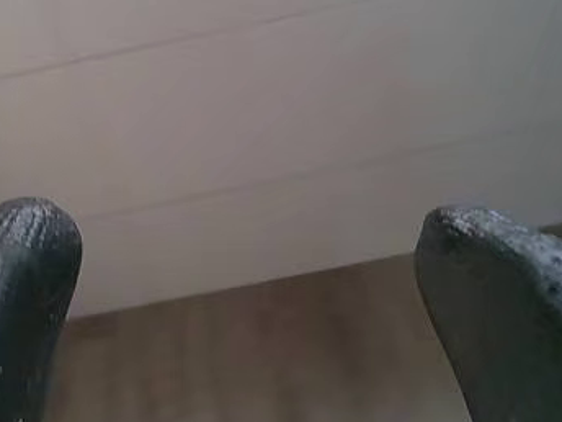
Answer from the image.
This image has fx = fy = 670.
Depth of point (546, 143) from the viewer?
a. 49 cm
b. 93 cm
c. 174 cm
b.
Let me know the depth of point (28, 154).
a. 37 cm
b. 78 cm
b.
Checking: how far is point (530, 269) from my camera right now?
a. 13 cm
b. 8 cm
b.
